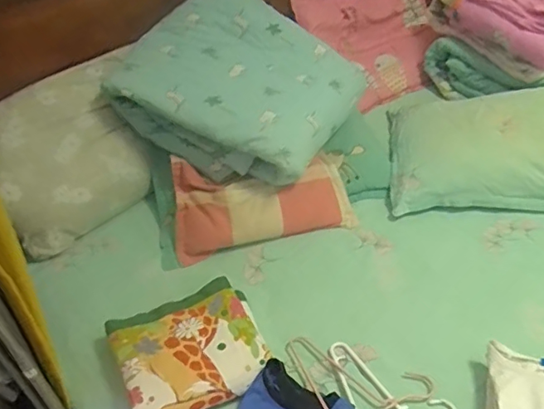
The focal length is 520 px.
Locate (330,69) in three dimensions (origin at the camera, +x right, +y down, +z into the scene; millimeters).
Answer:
(149, -342, 1323)

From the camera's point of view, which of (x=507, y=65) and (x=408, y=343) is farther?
(x=507, y=65)

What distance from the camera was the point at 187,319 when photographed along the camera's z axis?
0.979 m

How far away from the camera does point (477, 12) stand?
1.527m

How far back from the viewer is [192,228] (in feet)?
3.921

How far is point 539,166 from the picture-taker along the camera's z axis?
123.0 centimetres

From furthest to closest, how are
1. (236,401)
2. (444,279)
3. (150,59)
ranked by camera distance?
(150,59)
(444,279)
(236,401)

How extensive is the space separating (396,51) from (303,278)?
979 mm

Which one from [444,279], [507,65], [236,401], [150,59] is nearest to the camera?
[236,401]

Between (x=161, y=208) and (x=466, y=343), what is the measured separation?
0.760 metres

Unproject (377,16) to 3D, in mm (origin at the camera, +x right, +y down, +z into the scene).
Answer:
(355, -630, 1752)

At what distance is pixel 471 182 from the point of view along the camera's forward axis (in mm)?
1247

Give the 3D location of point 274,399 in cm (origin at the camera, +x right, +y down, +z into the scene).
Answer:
(0.5, 33.9, 89.1)

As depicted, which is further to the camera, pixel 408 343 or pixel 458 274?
pixel 458 274

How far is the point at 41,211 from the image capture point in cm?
110.9

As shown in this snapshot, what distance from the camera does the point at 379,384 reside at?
942 millimetres

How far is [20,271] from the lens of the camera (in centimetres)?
83.4

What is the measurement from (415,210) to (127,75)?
2.413ft

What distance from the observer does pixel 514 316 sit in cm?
102.2

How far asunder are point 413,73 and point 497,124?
1.591ft

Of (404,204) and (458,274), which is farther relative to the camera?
(404,204)

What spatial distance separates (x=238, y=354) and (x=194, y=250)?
33.9cm

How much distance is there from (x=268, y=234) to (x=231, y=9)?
57.3 centimetres
